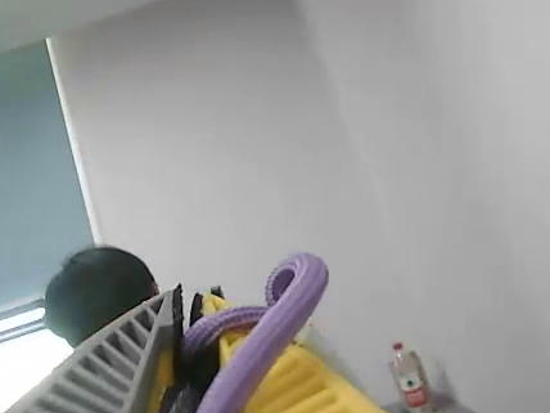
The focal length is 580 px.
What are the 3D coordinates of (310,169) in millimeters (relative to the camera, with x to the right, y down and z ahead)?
(105, -111, 1731)

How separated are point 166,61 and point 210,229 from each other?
54.5 cm

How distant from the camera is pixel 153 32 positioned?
179.3 cm

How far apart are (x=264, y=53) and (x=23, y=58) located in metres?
0.987

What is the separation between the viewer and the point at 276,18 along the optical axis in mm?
1785

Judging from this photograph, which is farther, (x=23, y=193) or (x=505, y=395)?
(x=23, y=193)

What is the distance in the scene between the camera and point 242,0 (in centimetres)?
179.1

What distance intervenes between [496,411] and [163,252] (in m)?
0.987

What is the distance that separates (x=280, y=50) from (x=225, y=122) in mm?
279

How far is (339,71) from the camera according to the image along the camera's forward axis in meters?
1.605

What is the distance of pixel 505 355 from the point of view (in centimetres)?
153.7

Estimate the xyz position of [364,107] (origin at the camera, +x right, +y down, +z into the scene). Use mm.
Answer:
(244, -271, 1604)

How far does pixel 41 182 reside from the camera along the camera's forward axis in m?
2.098

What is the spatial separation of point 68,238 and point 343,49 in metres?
1.183

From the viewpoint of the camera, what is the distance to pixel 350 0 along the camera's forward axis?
63.63 inches

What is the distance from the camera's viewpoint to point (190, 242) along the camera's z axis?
67.32 inches

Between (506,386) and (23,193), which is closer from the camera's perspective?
(506,386)

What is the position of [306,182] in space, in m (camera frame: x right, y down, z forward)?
(0.093, -0.073, 1.727)

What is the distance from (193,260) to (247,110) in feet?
1.584

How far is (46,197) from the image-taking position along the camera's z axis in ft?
6.862
